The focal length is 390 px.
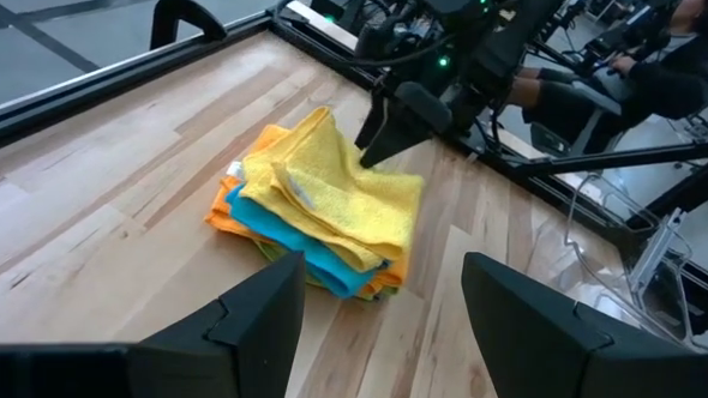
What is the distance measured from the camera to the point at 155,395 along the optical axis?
37 millimetres

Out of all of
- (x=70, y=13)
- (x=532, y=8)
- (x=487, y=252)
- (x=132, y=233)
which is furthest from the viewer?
(x=70, y=13)

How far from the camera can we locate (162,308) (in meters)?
0.299

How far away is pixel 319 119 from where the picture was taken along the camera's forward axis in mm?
363

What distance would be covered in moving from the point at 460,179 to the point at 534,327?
0.564 metres

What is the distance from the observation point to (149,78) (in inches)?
18.25

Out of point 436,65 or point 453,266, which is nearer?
point 436,65

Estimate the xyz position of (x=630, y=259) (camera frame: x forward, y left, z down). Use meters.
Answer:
(0.646, -0.467, 0.102)

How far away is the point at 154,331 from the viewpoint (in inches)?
11.24

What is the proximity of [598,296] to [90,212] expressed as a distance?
24.88 inches

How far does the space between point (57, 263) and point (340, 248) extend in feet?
0.699

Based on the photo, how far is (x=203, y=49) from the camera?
53.6cm

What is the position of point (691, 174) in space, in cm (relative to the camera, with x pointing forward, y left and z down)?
(59.4, -52.5, -3.8)

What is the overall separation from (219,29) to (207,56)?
0.140 ft

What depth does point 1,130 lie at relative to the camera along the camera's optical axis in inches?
12.91

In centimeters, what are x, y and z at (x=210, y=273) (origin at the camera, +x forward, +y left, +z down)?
(33.5, 12.4, 6.5)

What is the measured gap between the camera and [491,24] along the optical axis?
36.3 cm

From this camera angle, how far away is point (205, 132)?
44.8 cm

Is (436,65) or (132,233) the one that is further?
(436,65)

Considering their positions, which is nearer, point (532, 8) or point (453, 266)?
point (532, 8)

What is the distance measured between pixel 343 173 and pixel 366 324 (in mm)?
145

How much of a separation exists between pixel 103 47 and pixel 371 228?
209.7 cm

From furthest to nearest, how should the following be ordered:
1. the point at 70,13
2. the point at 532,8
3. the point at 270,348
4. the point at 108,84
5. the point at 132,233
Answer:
the point at 70,13, the point at 108,84, the point at 532,8, the point at 132,233, the point at 270,348
